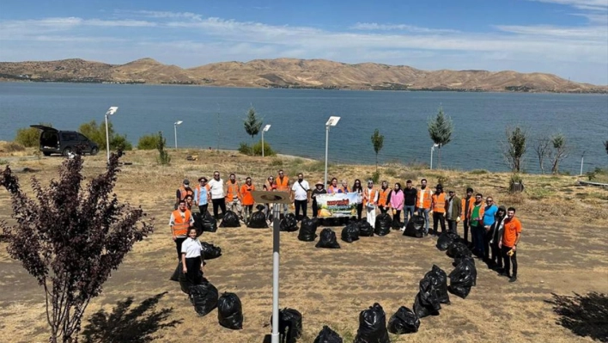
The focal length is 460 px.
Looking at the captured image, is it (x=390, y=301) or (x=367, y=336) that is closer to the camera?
(x=367, y=336)

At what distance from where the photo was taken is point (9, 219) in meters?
14.6

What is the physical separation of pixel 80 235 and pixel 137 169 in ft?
67.4

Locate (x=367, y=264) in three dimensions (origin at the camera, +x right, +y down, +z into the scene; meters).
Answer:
(1.54, 2.26, 11.19)

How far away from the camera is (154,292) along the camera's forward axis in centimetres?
934

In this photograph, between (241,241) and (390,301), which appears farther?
(241,241)

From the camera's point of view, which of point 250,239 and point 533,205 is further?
point 533,205

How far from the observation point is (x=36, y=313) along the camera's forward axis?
8344 mm

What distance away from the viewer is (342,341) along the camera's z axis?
676 centimetres

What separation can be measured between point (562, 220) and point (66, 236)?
15791 mm

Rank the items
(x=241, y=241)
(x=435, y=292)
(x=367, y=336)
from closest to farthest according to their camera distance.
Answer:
(x=367, y=336) → (x=435, y=292) → (x=241, y=241)

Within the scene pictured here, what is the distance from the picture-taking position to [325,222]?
49.2 ft

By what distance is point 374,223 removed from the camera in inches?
546

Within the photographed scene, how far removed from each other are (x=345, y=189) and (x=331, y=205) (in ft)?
2.34

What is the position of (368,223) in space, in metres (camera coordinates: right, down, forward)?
(1.92, 1.55, 13.61)

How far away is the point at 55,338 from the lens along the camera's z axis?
5738mm

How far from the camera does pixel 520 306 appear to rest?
29.3ft

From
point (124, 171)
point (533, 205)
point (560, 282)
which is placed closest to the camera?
point (560, 282)

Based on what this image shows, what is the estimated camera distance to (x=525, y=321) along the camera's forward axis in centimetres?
830

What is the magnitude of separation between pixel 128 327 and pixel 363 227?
7.44m

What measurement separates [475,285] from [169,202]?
11712 mm

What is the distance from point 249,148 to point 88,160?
14206mm

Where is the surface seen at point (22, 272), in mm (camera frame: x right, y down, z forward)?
(-6310, 2274, 10312)
